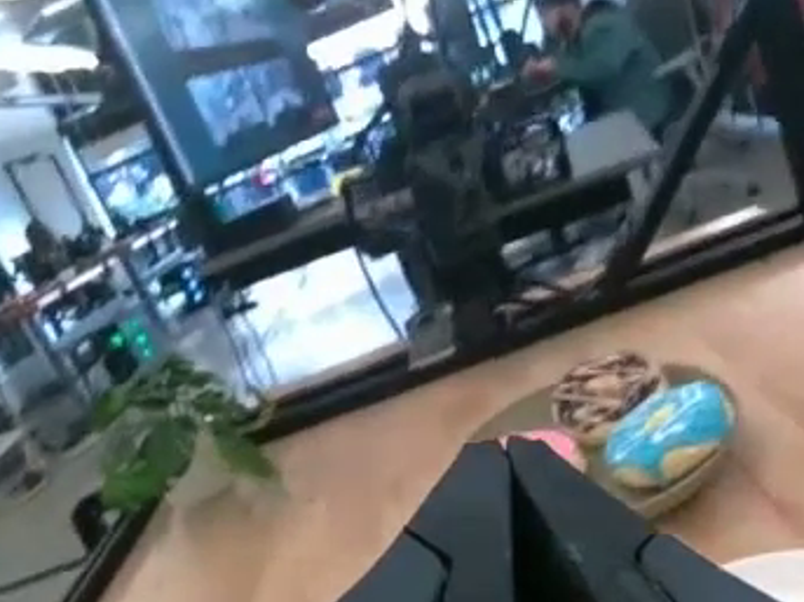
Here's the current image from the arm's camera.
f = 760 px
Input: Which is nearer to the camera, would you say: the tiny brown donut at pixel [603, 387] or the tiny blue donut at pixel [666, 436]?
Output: tiny blue donut
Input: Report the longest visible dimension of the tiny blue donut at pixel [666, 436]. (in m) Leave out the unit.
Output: 0.087
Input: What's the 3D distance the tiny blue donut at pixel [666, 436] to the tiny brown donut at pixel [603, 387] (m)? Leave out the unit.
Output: 0.103
